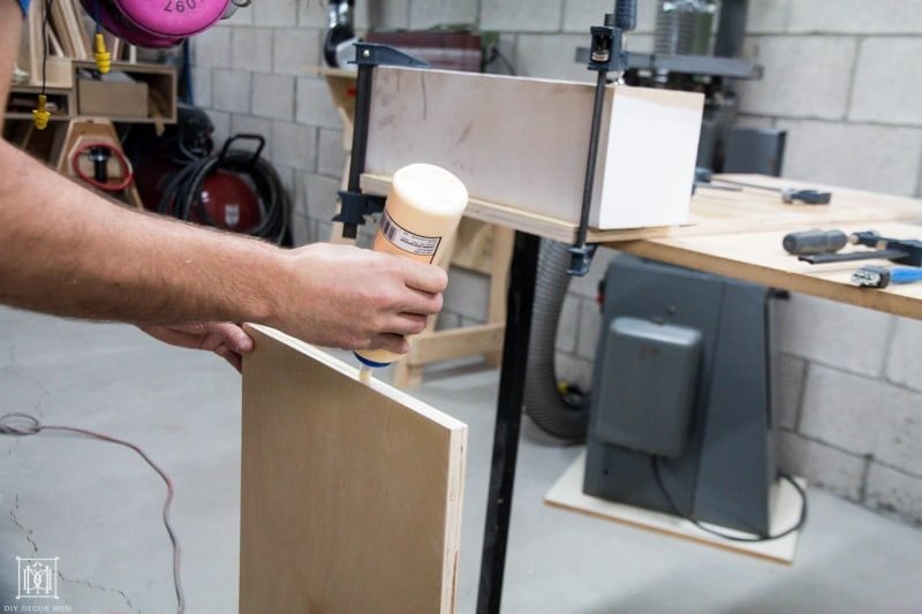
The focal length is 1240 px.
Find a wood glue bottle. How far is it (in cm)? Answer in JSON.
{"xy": [415, 228], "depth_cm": 131.8}
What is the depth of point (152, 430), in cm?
262.2
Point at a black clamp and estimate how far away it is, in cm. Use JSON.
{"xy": [363, 110], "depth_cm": 175.7}
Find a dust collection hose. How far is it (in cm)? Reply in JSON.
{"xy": [545, 349], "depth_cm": 262.0}
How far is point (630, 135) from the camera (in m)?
1.546
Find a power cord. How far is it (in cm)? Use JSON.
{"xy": [726, 535], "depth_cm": 235.1}
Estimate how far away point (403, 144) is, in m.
1.727
